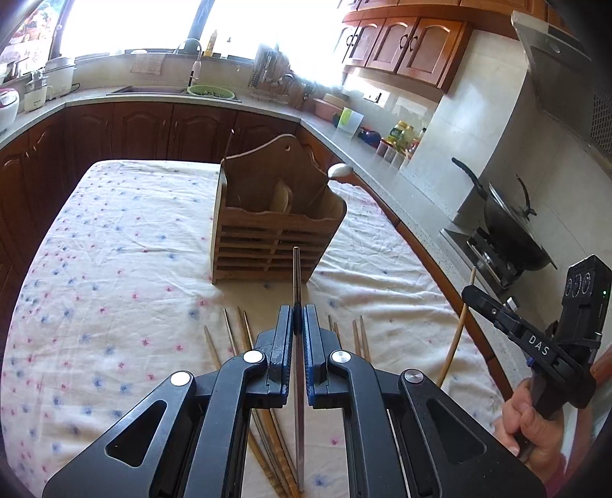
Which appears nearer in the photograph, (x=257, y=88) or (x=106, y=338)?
(x=106, y=338)

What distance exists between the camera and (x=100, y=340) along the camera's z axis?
0.573 ft

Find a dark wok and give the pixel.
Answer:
(509, 230)

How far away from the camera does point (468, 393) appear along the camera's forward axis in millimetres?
270

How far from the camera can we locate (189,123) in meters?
1.028

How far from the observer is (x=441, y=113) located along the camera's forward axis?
0.729 meters

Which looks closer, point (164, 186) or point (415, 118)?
point (164, 186)

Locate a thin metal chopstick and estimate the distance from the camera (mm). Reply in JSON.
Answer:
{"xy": [295, 276], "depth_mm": 141}

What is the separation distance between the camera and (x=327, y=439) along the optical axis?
0.187 m

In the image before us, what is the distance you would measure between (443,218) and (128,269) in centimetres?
88.3

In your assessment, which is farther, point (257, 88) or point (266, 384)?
point (257, 88)

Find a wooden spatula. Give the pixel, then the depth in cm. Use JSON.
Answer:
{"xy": [281, 199], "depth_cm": 25.8}

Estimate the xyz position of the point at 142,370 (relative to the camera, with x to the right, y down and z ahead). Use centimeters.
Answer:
(-15.1, 11.8, 17.8)

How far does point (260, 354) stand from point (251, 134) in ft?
4.358

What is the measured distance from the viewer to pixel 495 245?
533mm

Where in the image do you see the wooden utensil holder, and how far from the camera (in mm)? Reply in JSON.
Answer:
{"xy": [268, 245], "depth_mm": 274}

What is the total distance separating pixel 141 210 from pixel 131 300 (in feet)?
0.605

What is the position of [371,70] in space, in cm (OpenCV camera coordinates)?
(45.4, -106.2, 103.1)

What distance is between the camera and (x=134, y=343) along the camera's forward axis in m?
0.193

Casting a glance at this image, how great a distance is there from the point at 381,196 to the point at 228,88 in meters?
1.381

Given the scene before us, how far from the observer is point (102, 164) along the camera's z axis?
1.264 ft
